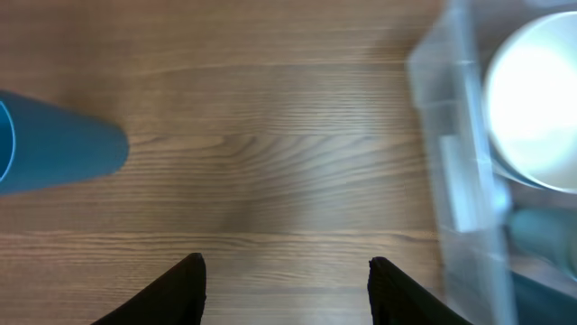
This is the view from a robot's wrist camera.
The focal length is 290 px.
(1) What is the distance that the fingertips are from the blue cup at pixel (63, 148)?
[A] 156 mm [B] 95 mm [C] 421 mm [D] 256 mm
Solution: [D] 256 mm
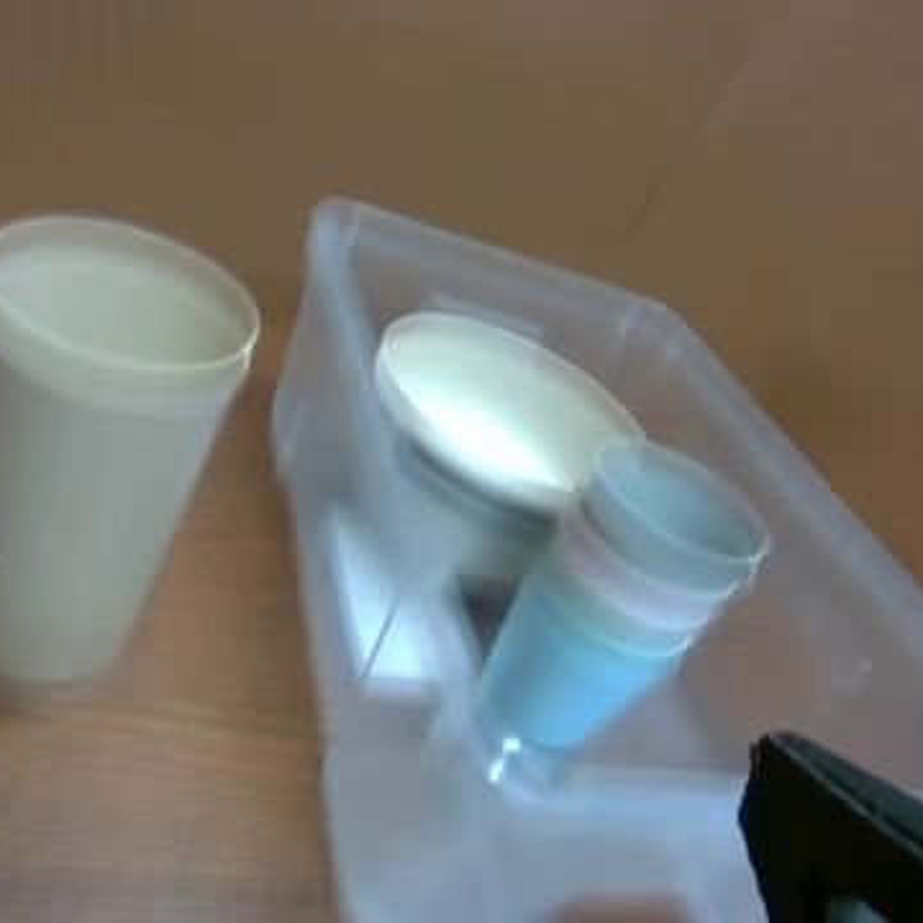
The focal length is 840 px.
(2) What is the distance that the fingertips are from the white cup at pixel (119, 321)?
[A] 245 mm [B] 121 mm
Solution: [A] 245 mm
